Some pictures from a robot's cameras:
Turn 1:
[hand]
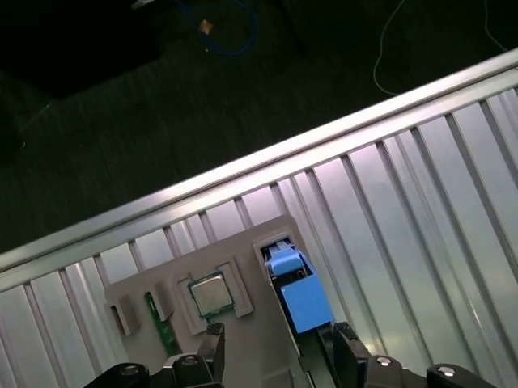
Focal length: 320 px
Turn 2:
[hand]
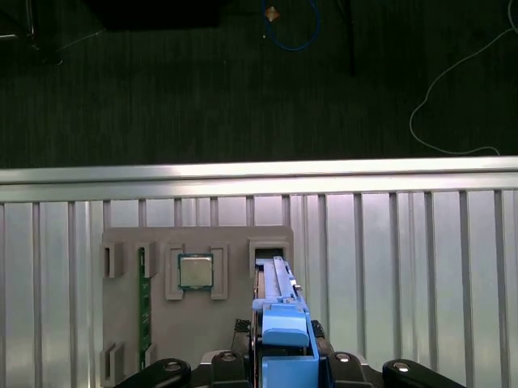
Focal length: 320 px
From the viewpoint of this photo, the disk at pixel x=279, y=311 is 13.6 centimetres away.
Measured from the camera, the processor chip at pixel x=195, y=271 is 33.0 centimetres away.
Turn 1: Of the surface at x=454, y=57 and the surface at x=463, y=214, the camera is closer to the surface at x=463, y=214.
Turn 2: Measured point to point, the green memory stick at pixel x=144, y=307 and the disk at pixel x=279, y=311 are 23.7 centimetres apart.
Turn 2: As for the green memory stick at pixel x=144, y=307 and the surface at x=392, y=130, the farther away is the surface at x=392, y=130.
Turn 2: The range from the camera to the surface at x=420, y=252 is 35.4 centimetres.
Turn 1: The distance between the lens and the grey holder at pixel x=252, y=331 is 31.7 centimetres.
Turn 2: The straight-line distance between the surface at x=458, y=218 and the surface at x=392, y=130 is 91.8 centimetres.
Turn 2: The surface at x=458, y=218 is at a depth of 35.5 centimetres.
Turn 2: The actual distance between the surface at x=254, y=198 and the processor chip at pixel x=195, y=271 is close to 10.0 centimetres.
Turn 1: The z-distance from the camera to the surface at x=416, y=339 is 32.4 centimetres.
